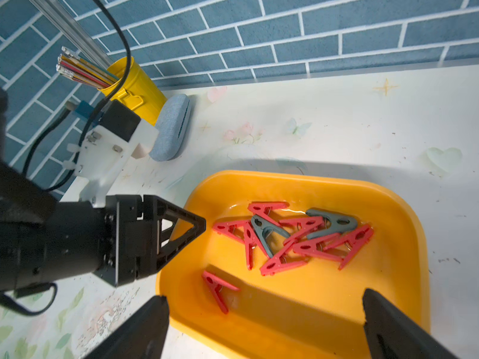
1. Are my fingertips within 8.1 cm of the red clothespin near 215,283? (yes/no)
no
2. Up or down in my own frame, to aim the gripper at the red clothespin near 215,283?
down
